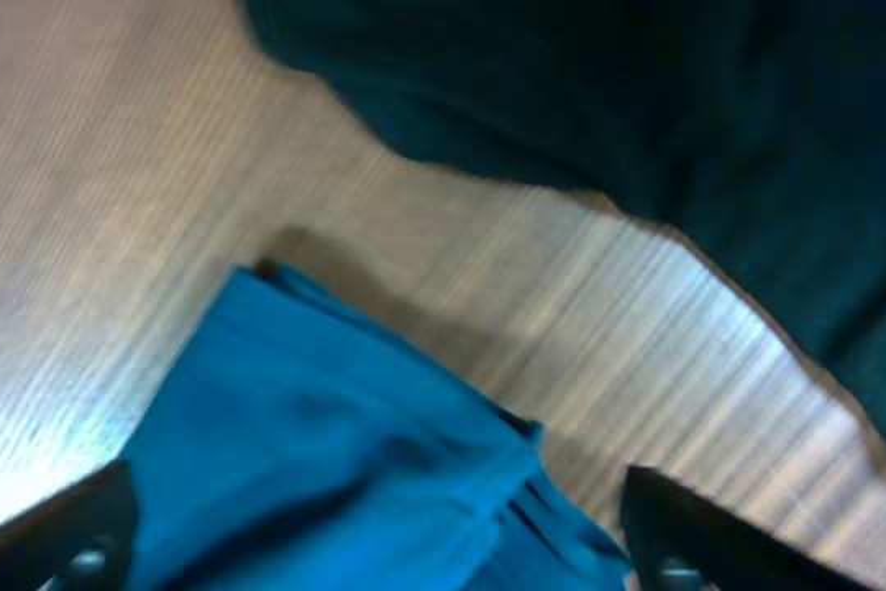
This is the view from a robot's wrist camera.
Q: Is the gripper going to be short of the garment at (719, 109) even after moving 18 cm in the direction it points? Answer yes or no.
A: no
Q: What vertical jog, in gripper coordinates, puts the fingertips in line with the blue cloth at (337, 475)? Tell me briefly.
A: Go 6.7 cm down.
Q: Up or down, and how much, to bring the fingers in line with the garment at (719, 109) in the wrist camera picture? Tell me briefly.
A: Around 5.5 cm up, I think.
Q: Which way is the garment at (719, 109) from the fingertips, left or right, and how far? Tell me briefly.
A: Around 10.5 cm to the right.
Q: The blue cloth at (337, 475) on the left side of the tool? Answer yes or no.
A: yes
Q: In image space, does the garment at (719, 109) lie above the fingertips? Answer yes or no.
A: Yes.
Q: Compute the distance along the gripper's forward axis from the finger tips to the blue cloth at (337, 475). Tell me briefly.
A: 7.4 cm.
